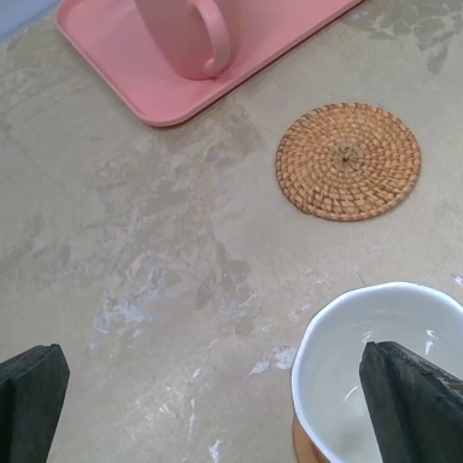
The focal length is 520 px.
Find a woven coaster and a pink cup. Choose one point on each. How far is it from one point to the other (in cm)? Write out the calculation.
Woven coaster: pixel (346, 163), depth ≈ 38.9 cm
Pink cup: pixel (187, 5), depth ≈ 36.9 cm
Difference across the image ≈ 16.1 cm
Depth difference = 38.9 - 36.9 = 2.0 cm
Total distance = √(difference across the image² + depth difference²) = √(16.1² + 2.0²) = 16.2 cm
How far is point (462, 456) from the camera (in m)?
0.088
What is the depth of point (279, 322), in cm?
34.8
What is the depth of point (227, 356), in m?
0.345
